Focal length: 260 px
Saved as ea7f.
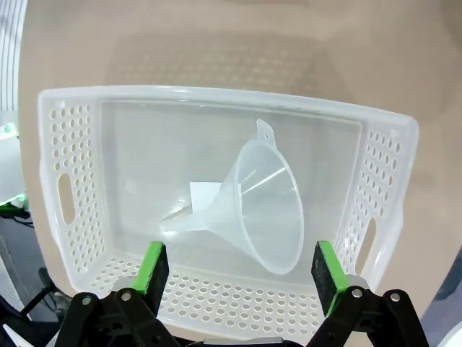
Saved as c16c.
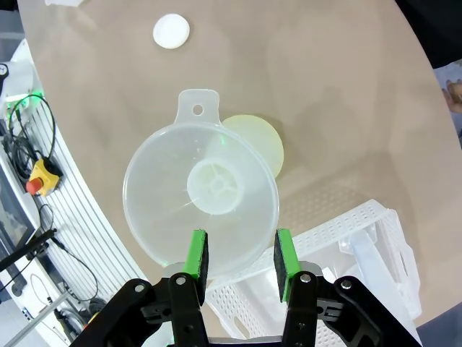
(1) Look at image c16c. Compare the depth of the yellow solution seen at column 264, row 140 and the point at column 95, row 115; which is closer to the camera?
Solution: The yellow solution seen at column 264, row 140.
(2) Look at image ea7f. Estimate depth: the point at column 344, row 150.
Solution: 22.0 cm.
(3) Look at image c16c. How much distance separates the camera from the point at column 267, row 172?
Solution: 15.0 cm.
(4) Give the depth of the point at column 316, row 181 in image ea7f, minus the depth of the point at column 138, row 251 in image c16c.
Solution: -22.0 cm.
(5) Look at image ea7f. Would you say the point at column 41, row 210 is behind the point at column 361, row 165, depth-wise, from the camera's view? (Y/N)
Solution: Y.
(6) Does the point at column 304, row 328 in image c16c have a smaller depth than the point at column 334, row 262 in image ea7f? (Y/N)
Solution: Y.
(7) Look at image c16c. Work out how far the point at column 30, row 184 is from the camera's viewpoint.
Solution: 53.7 cm.
